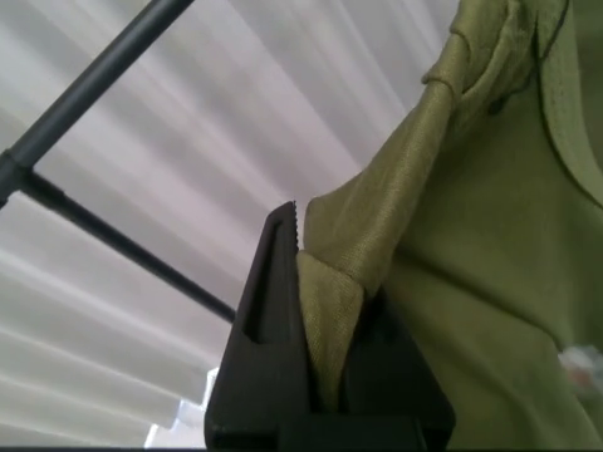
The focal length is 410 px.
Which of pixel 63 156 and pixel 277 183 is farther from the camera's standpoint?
pixel 277 183

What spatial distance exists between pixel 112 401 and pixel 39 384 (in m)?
0.259

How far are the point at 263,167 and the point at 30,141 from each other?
2.877ft

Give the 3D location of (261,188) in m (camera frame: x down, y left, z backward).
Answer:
(-0.112, 0.120, -1.216)

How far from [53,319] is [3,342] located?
0.143 metres

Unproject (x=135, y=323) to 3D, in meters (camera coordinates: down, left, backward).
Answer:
(0.314, 0.538, -1.270)

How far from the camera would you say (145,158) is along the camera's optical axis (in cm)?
101.6

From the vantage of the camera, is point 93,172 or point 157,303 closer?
point 93,172

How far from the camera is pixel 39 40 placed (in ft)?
2.492

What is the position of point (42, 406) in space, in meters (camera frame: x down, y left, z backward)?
(0.591, 0.848, -1.252)

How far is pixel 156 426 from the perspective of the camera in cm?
152.7

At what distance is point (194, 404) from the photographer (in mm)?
1519

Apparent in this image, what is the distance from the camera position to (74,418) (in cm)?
133.9

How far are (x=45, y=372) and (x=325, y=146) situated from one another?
1108mm

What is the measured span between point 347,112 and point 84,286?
2.982ft

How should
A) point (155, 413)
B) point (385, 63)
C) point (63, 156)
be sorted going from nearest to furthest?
point (63, 156), point (385, 63), point (155, 413)

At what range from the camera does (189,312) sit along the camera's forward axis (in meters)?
1.323

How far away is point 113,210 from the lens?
104.4 cm

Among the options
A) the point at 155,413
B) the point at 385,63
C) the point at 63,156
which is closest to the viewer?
the point at 63,156

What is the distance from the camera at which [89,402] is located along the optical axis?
132.7 centimetres

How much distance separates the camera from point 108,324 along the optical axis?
122.7 centimetres

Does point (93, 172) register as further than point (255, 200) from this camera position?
No

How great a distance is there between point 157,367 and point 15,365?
1.443 feet
